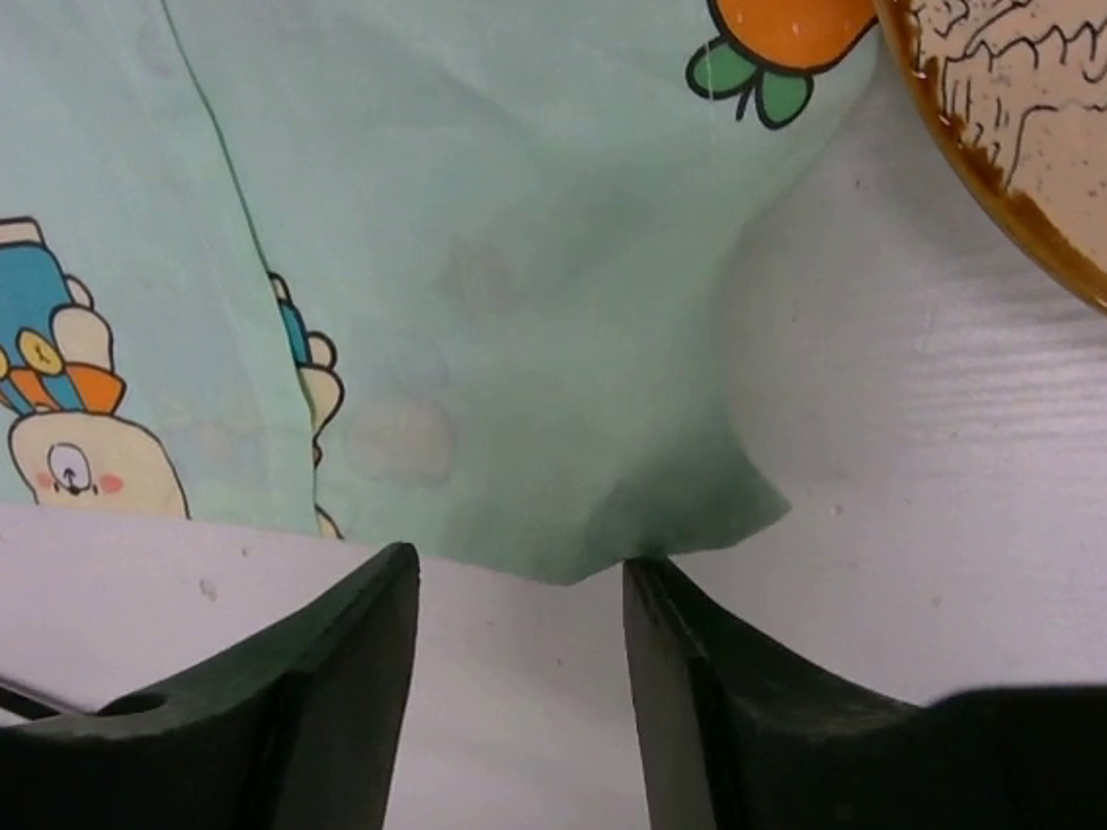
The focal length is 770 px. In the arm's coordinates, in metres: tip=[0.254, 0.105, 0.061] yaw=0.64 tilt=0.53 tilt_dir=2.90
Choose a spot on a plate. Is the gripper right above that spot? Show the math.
Plate: pixel (1039, 75)
Going straight down, the gripper lands at: (571, 477)
Gap right in the image ≈ 0.070 m
Gap up in the image ≈ 0.082 m
Image right, in the arm's axes = (cos(yaw), sin(yaw)) = (cos(0.64), sin(0.64)) = (0.802, 0.597)
Image up, in the arm's axes = (-sin(yaw), cos(yaw)) = (-0.597, 0.802)
Move = gap right * image right + gap up * image up = 0.070 * (0.802, 0.597) + 0.082 * (-0.597, 0.802) = (0.007, 0.108) m
Target = tip + move = (0.254, 0.105) + (0.007, 0.108) = (0.261, 0.213) m
Length of the move = sqrt(0.007^2 + 0.108^2) = 0.108 m
Lined up (within 0.02 m)? 0.108 >= 0.02, so no
